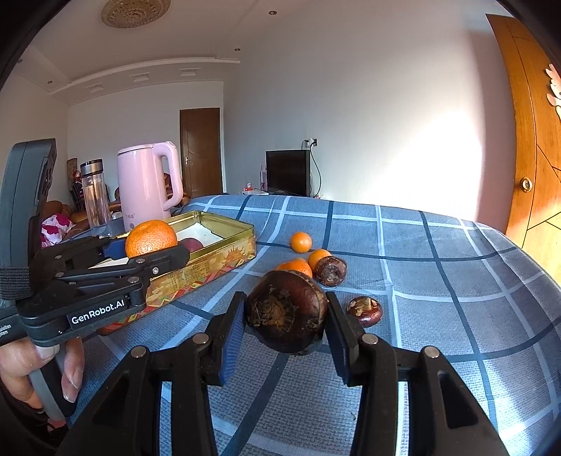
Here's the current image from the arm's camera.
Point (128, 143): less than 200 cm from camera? No
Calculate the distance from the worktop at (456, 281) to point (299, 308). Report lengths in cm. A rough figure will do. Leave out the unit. 30
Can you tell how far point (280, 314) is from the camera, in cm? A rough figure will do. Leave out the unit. 10
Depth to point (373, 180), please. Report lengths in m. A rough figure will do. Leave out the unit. 1.41
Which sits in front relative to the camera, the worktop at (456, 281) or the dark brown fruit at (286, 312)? dark brown fruit
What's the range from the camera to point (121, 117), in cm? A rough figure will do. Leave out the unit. 281
